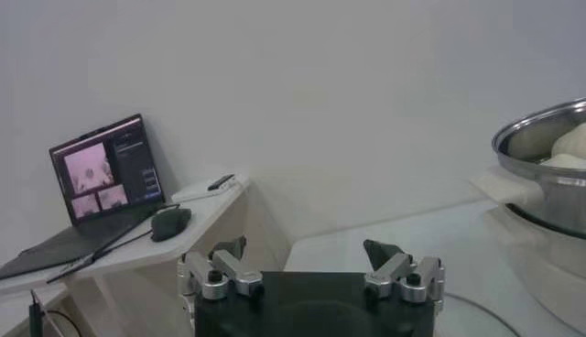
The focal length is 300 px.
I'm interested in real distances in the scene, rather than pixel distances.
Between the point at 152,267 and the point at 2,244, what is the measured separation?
619 millimetres

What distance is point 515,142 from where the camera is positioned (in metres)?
0.437

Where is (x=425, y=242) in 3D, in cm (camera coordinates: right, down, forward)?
(27.1, 15.0, 62.0)

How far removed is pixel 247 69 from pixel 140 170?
16.41 inches

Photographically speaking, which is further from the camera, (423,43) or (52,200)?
(52,200)

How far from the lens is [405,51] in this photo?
0.646 metres

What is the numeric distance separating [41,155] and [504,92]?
1284 mm

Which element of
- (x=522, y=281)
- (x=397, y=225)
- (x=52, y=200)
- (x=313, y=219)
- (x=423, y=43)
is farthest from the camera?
(x=52, y=200)

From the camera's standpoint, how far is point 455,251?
1.849 feet

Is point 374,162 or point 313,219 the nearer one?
point 374,162

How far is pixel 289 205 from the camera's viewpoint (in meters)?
0.801

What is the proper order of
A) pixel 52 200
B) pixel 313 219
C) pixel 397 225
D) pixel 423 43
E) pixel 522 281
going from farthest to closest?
pixel 52 200, pixel 313 219, pixel 397 225, pixel 423 43, pixel 522 281

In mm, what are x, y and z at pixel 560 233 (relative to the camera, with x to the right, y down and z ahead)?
(284, 68, 318)

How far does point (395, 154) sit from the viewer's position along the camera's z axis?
0.708 metres

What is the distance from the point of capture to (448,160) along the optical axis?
0.688 meters

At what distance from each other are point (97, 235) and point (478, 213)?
2.838 feet

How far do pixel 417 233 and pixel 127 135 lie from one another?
79.3 centimetres

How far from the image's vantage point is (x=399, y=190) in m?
0.729

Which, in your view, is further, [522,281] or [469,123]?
[469,123]

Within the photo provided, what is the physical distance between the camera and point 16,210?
1026 mm

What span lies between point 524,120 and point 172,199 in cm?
76.2

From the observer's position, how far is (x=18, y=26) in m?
0.831

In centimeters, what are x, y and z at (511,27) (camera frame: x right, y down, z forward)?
(43.3, -28.2, 59.4)
